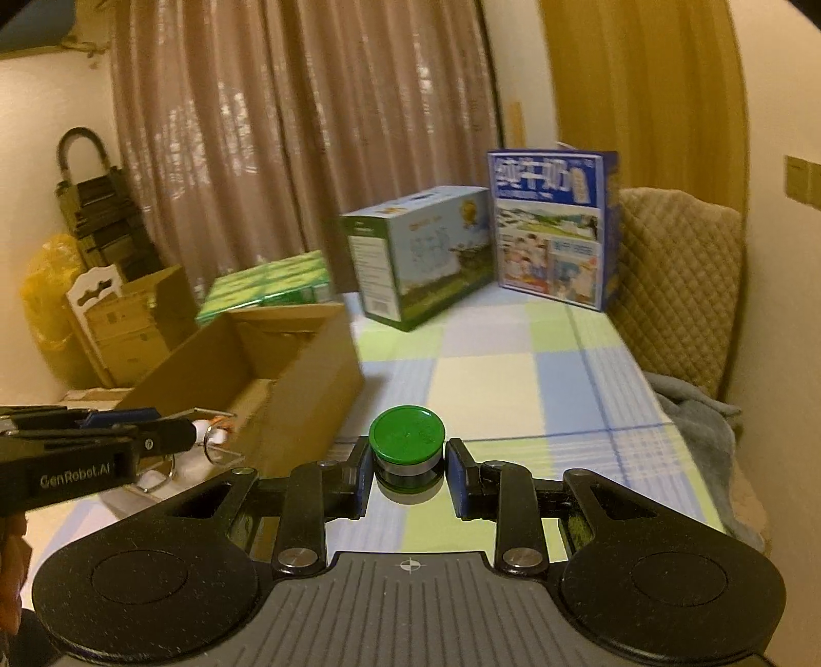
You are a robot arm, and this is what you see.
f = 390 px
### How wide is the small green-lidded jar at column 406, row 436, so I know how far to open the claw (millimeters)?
24 millimeters

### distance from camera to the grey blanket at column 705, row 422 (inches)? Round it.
24 inches

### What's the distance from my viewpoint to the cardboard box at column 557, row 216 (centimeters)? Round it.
59 centimeters

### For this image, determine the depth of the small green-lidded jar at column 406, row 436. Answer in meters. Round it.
0.13 meters

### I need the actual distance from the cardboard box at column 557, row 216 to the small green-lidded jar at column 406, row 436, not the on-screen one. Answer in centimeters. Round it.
59 centimeters

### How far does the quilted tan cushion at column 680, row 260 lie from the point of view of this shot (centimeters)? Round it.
64 centimeters

